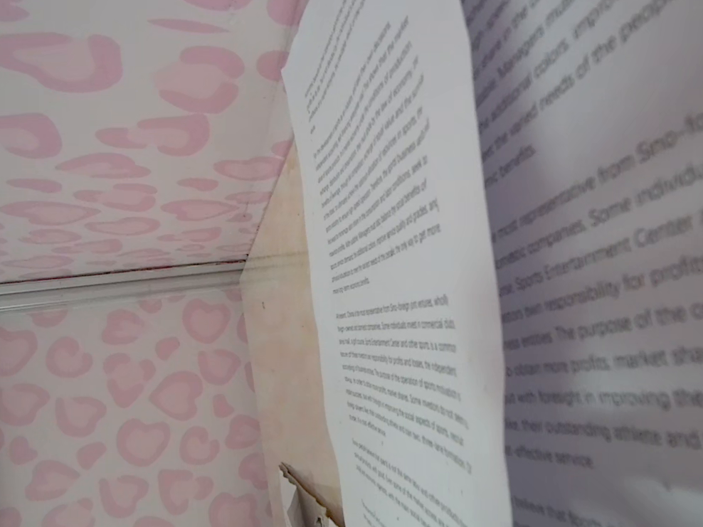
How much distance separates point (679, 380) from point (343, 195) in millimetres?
169

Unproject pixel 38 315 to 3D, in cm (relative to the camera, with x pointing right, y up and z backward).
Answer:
(-45.0, -7.5, -78.5)

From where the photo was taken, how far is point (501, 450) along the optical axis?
12.1 cm

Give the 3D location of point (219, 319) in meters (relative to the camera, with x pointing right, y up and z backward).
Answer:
(-0.214, -0.092, -0.849)

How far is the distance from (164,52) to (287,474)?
38.1 centimetres

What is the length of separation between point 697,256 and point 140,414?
0.849 metres

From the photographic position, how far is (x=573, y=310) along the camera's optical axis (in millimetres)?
92

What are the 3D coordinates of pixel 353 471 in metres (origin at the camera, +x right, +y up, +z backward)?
(0.003, -0.105, -0.253)

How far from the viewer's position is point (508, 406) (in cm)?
11.8

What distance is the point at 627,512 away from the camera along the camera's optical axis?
8.3 centimetres

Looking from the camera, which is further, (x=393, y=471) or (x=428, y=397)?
(x=393, y=471)

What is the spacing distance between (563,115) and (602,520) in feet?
0.256

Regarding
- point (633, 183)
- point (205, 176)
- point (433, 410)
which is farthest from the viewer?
point (205, 176)

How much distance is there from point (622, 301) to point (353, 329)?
159 mm

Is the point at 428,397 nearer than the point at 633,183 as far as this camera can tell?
No

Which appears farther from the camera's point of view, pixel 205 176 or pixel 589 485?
pixel 205 176

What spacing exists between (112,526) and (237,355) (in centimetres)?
28.8

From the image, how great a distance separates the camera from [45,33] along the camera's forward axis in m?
0.274

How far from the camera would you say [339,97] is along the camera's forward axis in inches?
8.45

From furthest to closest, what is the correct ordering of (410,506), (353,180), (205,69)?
(205,69)
(353,180)
(410,506)

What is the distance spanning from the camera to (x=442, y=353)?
0.477 ft

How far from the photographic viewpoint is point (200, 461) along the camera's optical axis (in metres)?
0.804

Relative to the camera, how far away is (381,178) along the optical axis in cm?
17.6
